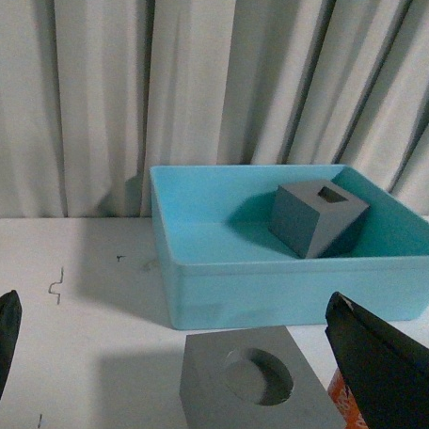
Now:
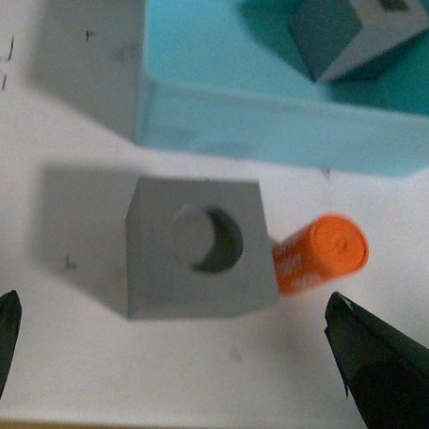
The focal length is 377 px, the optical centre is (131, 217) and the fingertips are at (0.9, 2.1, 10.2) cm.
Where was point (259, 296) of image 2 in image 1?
[324, 420]
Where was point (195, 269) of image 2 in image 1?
[257, 405]
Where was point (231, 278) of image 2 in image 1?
[292, 407]
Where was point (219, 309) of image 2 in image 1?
out of view
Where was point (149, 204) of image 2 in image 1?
[200, 355]
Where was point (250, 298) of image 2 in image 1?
[317, 424]
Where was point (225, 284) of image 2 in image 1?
[288, 413]
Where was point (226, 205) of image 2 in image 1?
[264, 347]
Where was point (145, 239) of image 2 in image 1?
[205, 384]
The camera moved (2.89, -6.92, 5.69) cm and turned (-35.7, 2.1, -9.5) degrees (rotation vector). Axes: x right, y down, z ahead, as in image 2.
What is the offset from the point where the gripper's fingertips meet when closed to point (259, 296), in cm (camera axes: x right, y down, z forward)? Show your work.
Match in image 1: (324, 420)
Lens distortion: small
Without the rotation = (324, 420) rotated by (35.7, -2.1, 9.5) degrees = (270, 191)
Disparity in y = 191 - 296 = -105 px
Pixels from centre = 191 - 217 = -26 px
Depth = (focal length * move down - pixels from centre * move ahead) / disparity = (377 * (-6.92) - (-26) * 5.69) / (-105) = (-2608.84 - (-147.94)) / (-105) = -2460.9 / (-105) = 23.4 cm
Right of the camera = (x - centre x) * depth / focal length = (259 - 131) * 23.4 / 377 = 7.9 cm
Down from the camera = (y - centre y) * depth / focal length = (296 - 217) * 23.4 / 377 = 4.9 cm
From the fingertips = (right, down, depth) - fingertips = (7.9, 4.9, 23.4) - (0.9, 2.1, 10.2) = (7.0, 2.8, 13.2) cm
Between the fingers? no
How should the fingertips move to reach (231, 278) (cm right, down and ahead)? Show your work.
Match in image 1: (292, 407)
Lens distortion: small
Without the rotation = (292, 407) rotated by (35.7, -2.1, 9.5) degrees = (248, 177)
Disparity in y = 177 - 278 = -101 px
Pixels from centre = 177 - 217 = -40 px
Depth = (focal length * move down - pixels from centre * move ahead) / disparity = (377 * (-6.92) - (-40) * 5.69) / (-101) = (-2608.84 - (-227.6)) / (-101) = -2381.24 / (-101) = 23.6 cm
Right of the camera = (x - centre x) * depth / focal length = (231 - 131) * 23.6 / 377 = 6.3 cm
Down from the camera = (y - centre y) * depth / focal length = (278 - 217) * 23.6 / 377 = 3.8 cm
From the fingertips = (right, down, depth) - fingertips = (6.3, 3.8, 23.6) - (0.9, 2.1, 10.2) = (5.4, 1.7, 13.4) cm
Between the fingers? no
